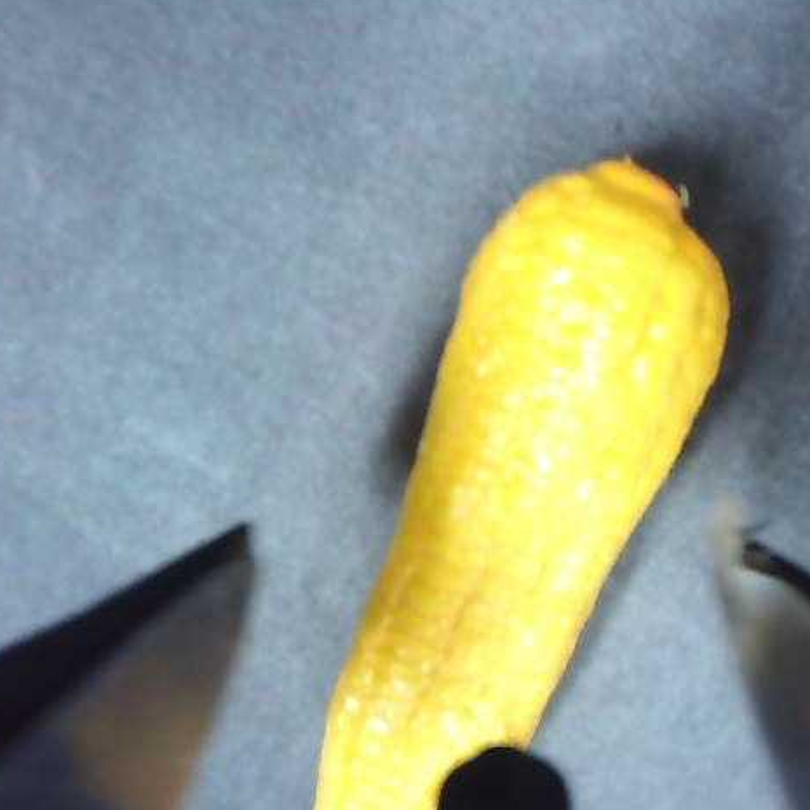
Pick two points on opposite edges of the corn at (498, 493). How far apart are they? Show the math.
Actual span ≈ 3.5 cm
Edge pixels: (414, 467), (630, 535)
Span in the image = √((630 − 414)² + (535 − 467)²) = 226 px
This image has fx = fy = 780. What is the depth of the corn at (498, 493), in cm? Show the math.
Distance from the camera = focal length × actual span ÷ span in the image = 780 × 3.5 ÷ 226 = 12.1 cm
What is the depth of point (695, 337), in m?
0.11
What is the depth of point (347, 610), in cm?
15.5
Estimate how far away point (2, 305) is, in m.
0.15
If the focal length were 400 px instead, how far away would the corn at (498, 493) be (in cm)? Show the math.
Distance from the camera = focal length × actual span ÷ span in the image = 400 × 3.5 ÷ 226 = 6.2 cm
